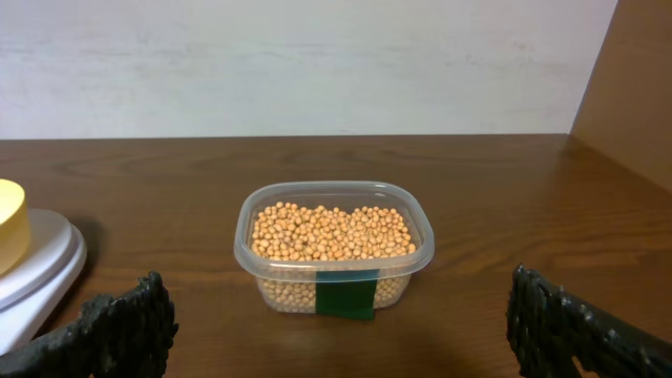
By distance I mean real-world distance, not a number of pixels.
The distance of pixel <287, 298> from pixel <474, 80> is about fifty centimetres.
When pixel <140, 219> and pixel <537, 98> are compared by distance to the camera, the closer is pixel <140, 219>.
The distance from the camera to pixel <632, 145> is fifty-four centimetres.
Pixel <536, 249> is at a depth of thirty-seven centimetres.
